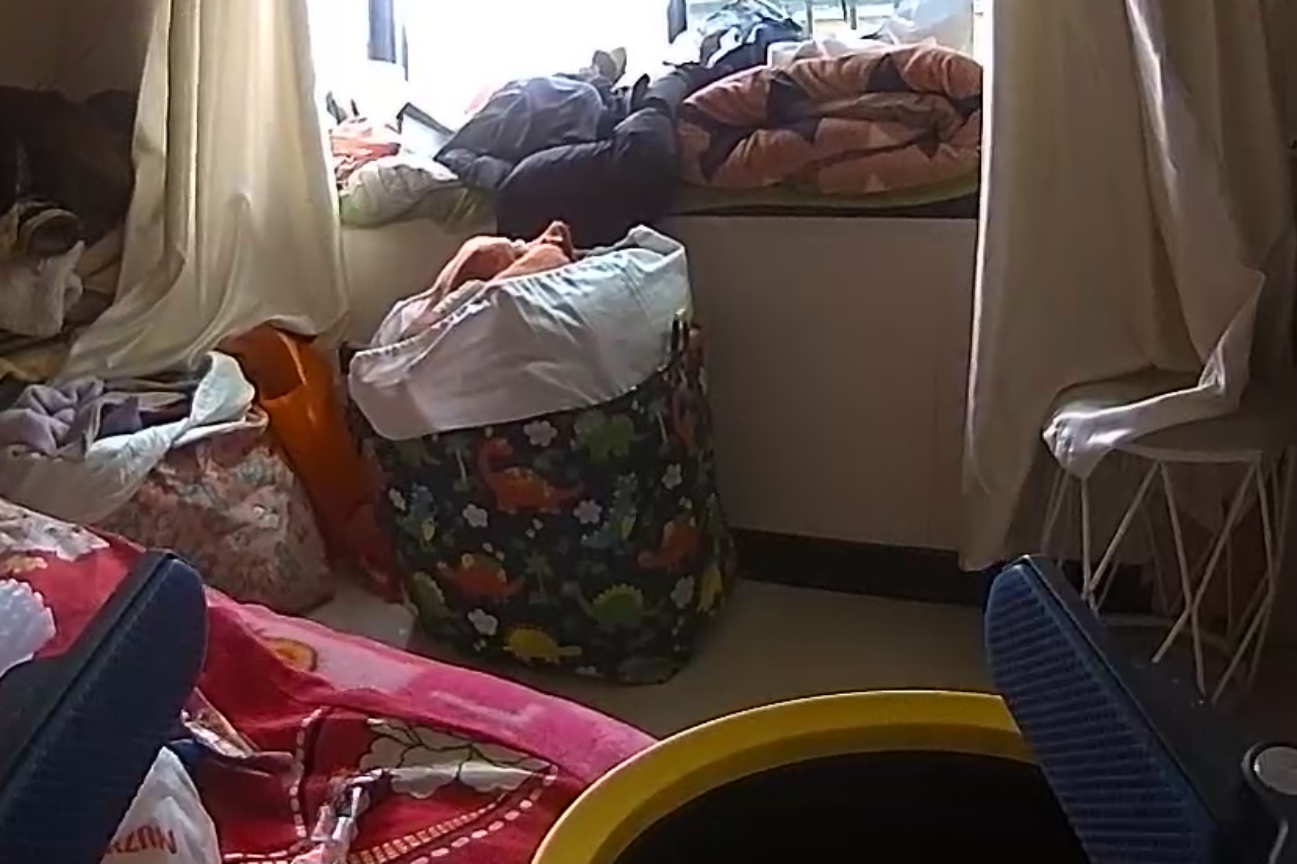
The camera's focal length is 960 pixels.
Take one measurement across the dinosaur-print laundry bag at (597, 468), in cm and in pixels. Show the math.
Real span ≈ 49.9 cm
Opposite edges: (389, 521), (711, 440)
Span in pixels = √((711 - 389)² + (521 - 440)²) = 332 px
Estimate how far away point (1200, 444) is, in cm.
96.2
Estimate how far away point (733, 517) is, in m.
1.630
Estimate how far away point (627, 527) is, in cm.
128.6
